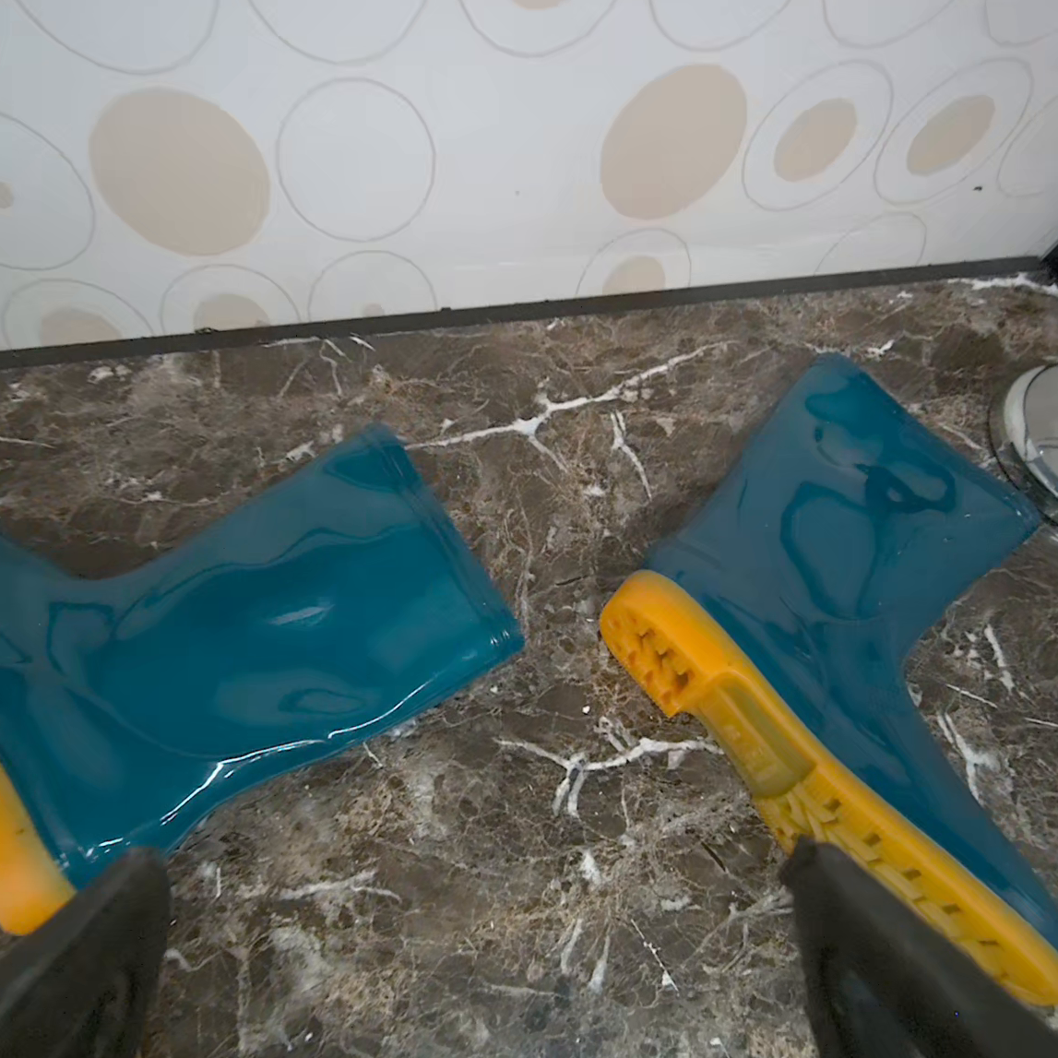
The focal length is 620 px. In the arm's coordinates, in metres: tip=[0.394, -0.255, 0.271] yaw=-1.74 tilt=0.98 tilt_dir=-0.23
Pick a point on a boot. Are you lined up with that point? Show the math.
Boot: at (124, 697)
Spot straight below the gripper: (433, 896)
Error right in the picture ≈ -0.155 m
Error up in the picture ≈ 0.079 m
Picture right, in the arm's axes = (cos(yaw), sin(yaw)) = (cos(-1.74), sin(-1.74)) = (-0.168, -0.986)
Picture up, in the arm's axes = (-sin(yaw), cos(yaw)) = (0.986, -0.168)
Move = error right × picture right + error up × picture up = -0.155 × (-0.168, -0.986) + 0.079 × (0.986, -0.168) = (0.104, 0.140) m
Target = tip + move = (0.394, -0.255) + (0.104, 0.140) = (0.498, -0.115) m
Length of the move = √(0.104² + 0.140²) = 0.174 m
Lined up (within 0.02 m)? 0.174 ≥ 0.02, so no
